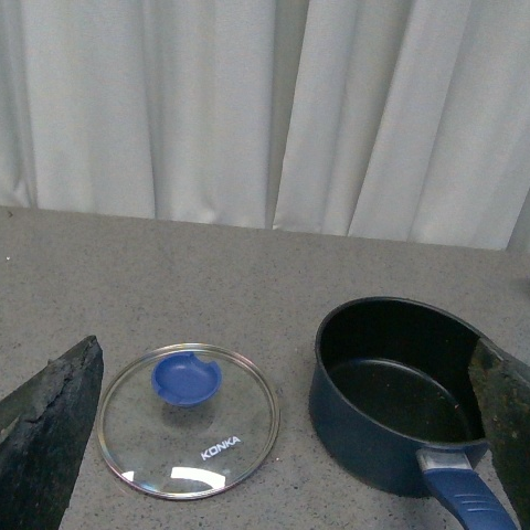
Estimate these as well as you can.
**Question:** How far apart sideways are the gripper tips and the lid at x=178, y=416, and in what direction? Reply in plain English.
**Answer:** With respect to the gripper tips, the lateral displacement of the lid at x=178, y=416 is 2.8 in left.

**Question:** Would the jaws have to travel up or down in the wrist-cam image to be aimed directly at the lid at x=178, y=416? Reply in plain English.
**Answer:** To point straight at the lid at x=178, y=416, the robot's hand shifts in its camera picture down.

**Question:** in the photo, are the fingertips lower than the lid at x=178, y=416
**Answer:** No.

